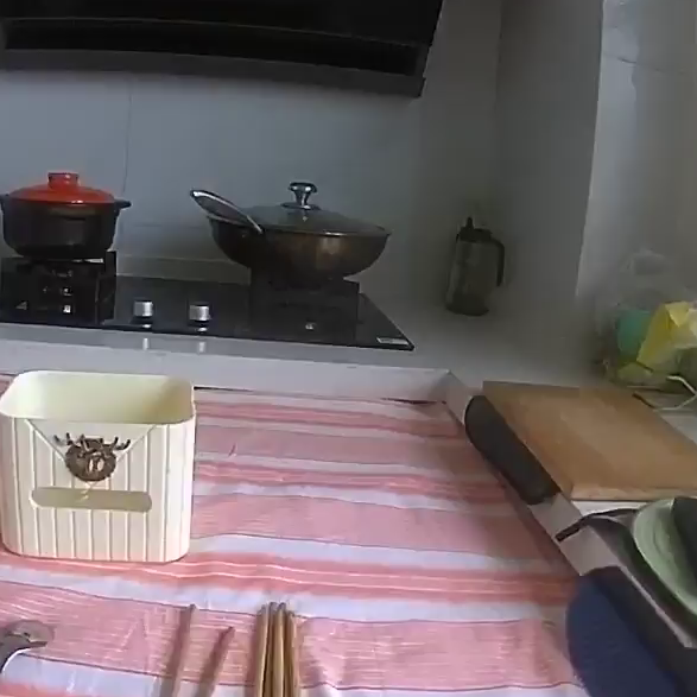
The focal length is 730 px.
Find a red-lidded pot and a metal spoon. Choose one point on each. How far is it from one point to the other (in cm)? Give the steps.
Red-lidded pot: pixel (61, 220), depth ≈ 119.1 cm
Metal spoon: pixel (21, 638), depth ≈ 46.7 cm
Gap across the image ≈ 45.8 cm
Depth gap = 119.1 − 46.7 = 72.4 cm
Distance = √(gap across the image² + depth gap²) = √(45.8² + 72.4²) = 85.7 cm
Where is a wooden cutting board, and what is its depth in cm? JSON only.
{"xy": [602, 444], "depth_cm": 71.7}
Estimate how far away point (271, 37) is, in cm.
134.0
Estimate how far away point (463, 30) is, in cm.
145.5
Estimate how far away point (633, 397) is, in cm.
89.6
